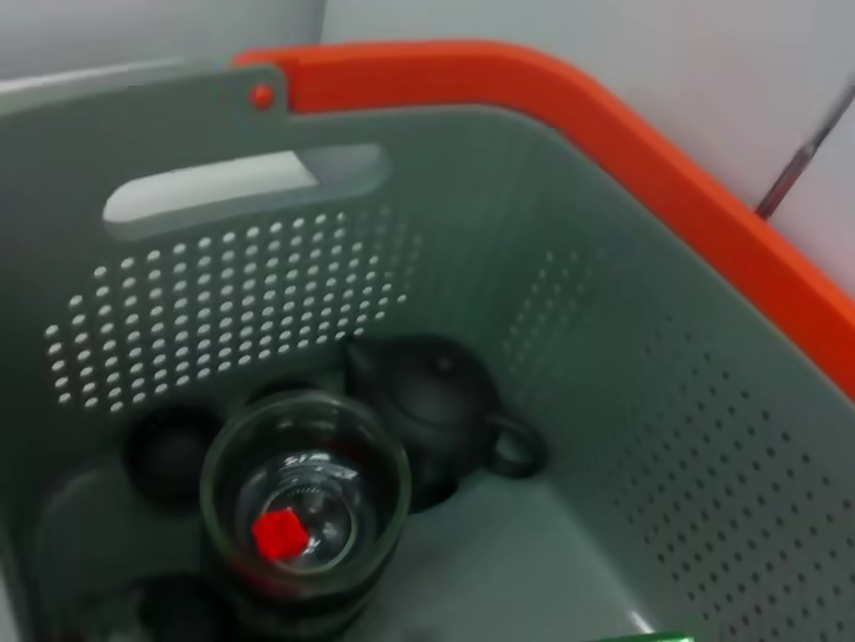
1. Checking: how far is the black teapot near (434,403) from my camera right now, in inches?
About 14.9 inches from the camera.
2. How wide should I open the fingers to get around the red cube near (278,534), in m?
Best guess: 0.020 meters.
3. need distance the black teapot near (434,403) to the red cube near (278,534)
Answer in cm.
I get 9.2 centimeters.
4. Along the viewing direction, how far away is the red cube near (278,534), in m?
Estimated at 0.337 meters.
